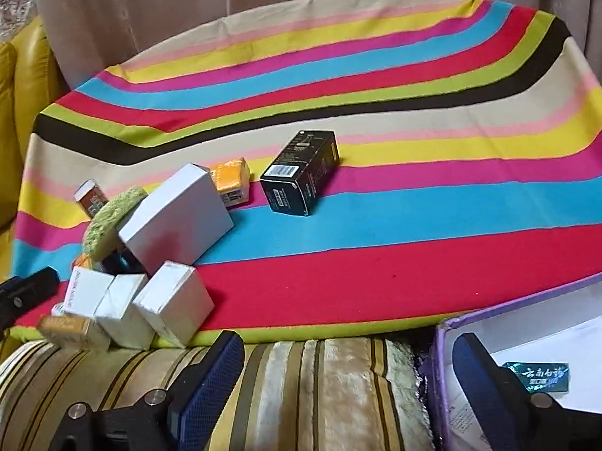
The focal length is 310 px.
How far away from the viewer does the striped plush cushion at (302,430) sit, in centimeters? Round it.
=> 13 centimeters.
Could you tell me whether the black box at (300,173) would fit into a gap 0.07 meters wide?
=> Yep.
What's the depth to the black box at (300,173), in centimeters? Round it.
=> 24 centimeters.
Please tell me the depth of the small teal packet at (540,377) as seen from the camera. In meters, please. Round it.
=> 0.22 meters.
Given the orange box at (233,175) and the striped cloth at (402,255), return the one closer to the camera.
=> The striped cloth.
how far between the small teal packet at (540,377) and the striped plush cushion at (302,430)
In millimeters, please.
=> 218 millimeters.
